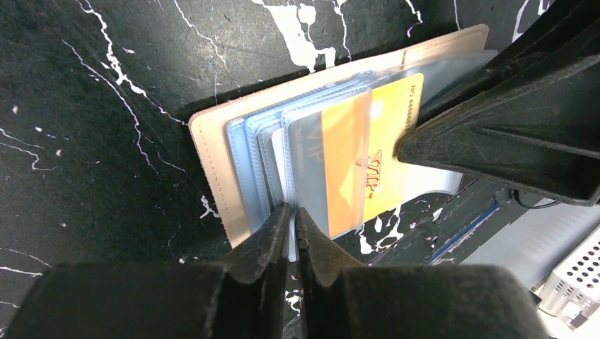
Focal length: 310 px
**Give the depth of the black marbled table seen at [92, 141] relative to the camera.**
roughly 10.3 centimetres

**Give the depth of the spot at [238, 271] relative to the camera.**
roughly 7.1 centimetres

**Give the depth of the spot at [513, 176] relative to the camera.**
roughly 14.1 centimetres

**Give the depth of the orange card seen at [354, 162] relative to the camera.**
roughly 15.4 centimetres

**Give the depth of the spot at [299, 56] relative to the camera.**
roughly 12.5 centimetres

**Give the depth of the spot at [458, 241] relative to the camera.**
roughly 30.1 centimetres

